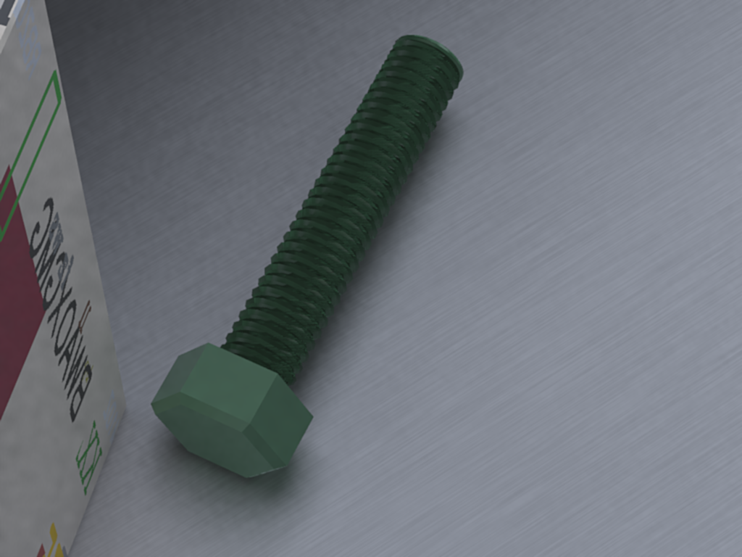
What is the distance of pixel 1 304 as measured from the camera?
19.04 inches

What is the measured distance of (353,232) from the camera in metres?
0.61

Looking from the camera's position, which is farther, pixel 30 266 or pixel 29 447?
pixel 29 447

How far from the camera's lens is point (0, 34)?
44.0 centimetres

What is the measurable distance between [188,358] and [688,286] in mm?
128

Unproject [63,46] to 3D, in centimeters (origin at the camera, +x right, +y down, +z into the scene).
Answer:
(-8.0, -6.0, 66.1)

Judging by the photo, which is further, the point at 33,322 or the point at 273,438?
the point at 273,438

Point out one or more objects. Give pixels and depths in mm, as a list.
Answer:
- bolt (308, 274): 605 mm

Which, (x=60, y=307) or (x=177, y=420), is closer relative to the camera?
(x=60, y=307)

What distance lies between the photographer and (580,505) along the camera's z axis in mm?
604

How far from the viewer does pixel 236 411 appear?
580 mm

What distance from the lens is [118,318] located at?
0.63m

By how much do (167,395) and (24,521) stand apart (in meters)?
0.06

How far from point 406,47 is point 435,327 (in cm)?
7.1

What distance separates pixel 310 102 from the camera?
0.65 metres

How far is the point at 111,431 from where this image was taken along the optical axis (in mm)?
606

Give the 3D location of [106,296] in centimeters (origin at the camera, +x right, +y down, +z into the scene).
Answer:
(-6.6, 0.5, 62.8)

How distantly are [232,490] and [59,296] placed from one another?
99 millimetres
